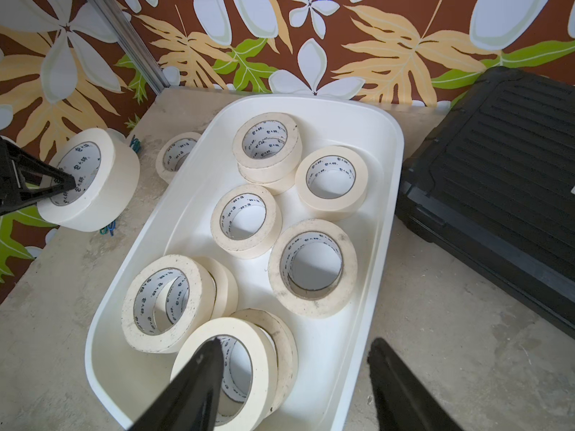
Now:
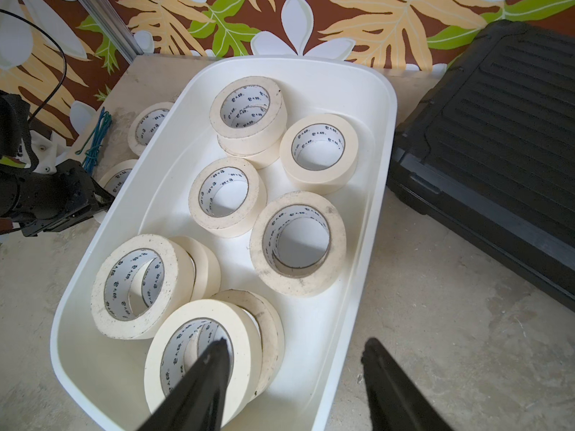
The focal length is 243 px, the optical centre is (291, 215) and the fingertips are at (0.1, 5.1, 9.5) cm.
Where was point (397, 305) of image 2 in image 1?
[406, 329]
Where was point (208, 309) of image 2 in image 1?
[229, 327]
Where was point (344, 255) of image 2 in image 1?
[355, 280]
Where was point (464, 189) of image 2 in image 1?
[467, 221]
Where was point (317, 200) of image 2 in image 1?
[331, 228]
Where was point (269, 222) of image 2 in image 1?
[286, 247]
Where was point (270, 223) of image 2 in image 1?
[287, 248]
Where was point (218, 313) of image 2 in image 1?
[238, 330]
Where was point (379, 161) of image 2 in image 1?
[388, 192]
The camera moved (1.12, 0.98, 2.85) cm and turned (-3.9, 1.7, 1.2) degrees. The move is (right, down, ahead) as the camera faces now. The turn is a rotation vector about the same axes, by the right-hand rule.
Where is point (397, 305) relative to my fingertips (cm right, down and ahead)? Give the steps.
In image 1: (406, 329)
Lens distortion: small
Corrected for the turn = (406, 329) rotated by (3.9, -1.7, -1.2) degrees = (396, 306)
Parallax in x = 396 − 397 = -1 px, too small to triangulate
Depth by eye ≈ 30.0 cm
Right of the camera ≈ 13.1 cm
Down from the camera ≈ 10.4 cm
Offset = (right, down, depth) − fingertips = (13.1, 10.4, 30.0) − (0.1, 5.1, 9.5) = (13.0, 5.3, 20.5) cm
Between the fingers? no
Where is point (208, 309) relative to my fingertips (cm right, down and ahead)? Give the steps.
In image 1: (229, 327)
Lens distortion: small
Corrected for the turn = (229, 327) rotated by (3.9, -1.7, -1.2) degrees = (225, 310)
Parallax in x = 225 − 208 = 17 px
Pixels from centre = 225 − 291 = -66 px
Depth = (focal length × move right − pixels from centre × move ahead) ÷ parallax = (243 × 1.12 − (-66) × 2.85) ÷ 17 = (272.16 − (-188.1)) ÷ 17 = 460.26 ÷ 17 = 27.1 cm
Right of the camera ≈ -9.3 cm
Down from the camera ≈ 9.9 cm
Offset = (right, down, depth) − fingertips = (-9.3, 9.9, 27.1) − (0.1, 5.1, 9.5) = (-9.4, 4.8, 17.6) cm
Between the fingers? no
